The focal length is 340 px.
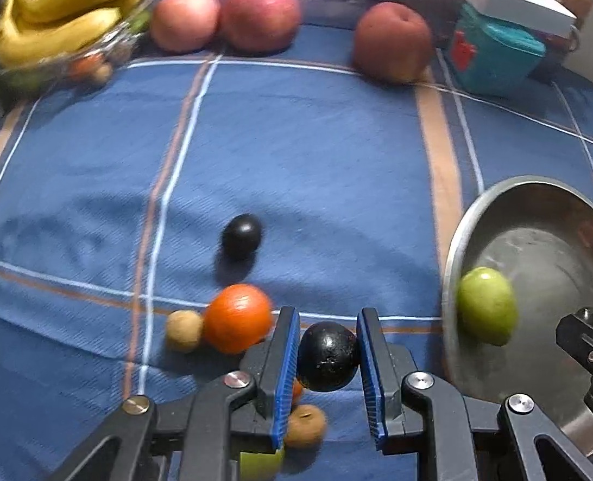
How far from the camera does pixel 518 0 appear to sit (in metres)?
0.190

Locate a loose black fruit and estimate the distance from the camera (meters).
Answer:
[241, 237], 0.189 meters

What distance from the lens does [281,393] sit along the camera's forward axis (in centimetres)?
7.6

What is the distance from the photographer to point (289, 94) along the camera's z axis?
0.258 metres

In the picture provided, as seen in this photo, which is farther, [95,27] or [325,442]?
[95,27]

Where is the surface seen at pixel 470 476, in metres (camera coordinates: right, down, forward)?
(0.030, 0.044, 0.043)

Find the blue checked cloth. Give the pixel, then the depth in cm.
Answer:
[100, 184], 21.9 cm

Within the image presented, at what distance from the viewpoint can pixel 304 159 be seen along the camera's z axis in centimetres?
23.3

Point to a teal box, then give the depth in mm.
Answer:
(494, 56), 236 mm

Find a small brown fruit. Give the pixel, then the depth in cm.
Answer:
[184,329], 16.7 cm

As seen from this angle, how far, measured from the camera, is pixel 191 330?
168 mm

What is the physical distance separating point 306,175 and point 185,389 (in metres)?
0.160

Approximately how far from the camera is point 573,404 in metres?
0.170

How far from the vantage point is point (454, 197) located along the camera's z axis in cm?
22.7

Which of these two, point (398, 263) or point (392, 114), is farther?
point (392, 114)

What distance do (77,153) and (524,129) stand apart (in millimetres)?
422

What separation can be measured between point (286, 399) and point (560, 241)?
10.78 inches

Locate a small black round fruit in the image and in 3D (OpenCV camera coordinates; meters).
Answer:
(327, 361), at (0.009, 0.039, 0.101)

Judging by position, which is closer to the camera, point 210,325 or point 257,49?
point 210,325

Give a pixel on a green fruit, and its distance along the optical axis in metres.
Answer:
(259, 466), 0.134 metres

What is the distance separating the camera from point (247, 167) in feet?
0.752

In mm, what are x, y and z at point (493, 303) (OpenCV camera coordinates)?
(114, 38, 167)

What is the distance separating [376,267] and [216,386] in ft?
0.486
